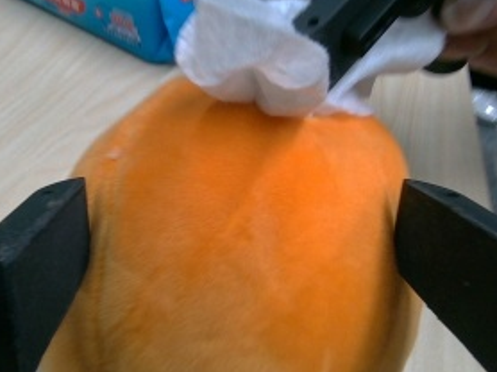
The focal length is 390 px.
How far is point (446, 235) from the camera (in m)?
0.079
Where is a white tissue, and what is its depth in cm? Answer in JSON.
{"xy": [245, 56], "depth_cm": 8.9}
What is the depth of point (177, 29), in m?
0.280
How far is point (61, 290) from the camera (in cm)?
7.7
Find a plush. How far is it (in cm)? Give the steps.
Position in the image: (245, 294)
Edge pixels: (92, 233), (392, 233)
Span in the image = 392 − 92 = 300 px
Actual span ≈ 7.2 cm
Depth = focal length × actual span / span in the image = 390 × 7.2 / 300 = 9.4 cm
